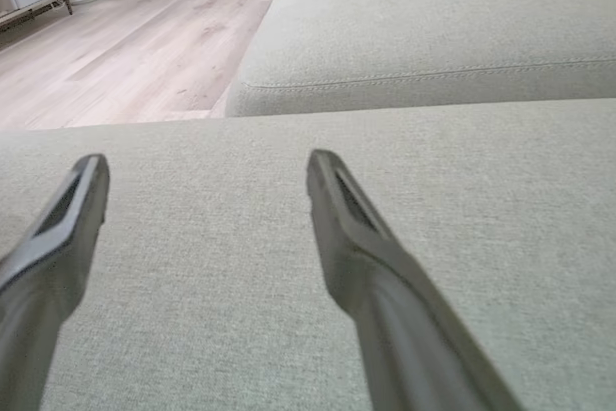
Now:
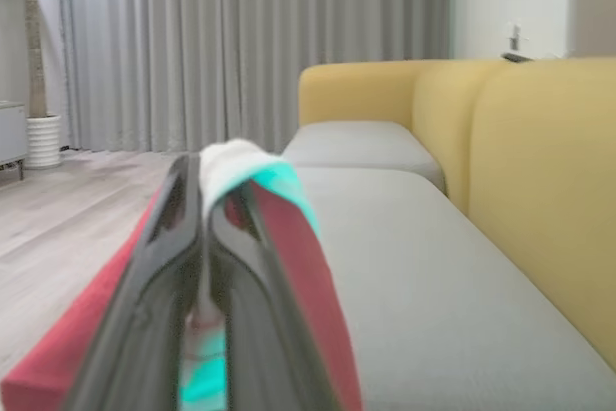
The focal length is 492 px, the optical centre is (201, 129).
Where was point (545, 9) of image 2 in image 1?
out of view
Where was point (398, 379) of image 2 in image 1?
[483, 50]
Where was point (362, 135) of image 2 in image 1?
out of view
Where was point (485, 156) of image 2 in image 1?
out of view
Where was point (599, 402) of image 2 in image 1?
out of view
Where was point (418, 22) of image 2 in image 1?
out of view
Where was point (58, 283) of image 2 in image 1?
[129, 87]
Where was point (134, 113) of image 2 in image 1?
out of view
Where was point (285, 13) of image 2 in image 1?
out of view
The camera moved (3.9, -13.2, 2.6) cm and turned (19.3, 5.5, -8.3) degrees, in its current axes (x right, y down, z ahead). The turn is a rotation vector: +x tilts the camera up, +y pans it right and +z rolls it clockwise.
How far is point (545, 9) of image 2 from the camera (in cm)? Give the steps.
Match in image 1: out of view, so can't triangulate
Depth by eye ≈ 165.8 cm
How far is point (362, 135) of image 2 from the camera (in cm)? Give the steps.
Match in image 1: out of view, so can't triangulate
Depth by eye ≈ 213.7 cm
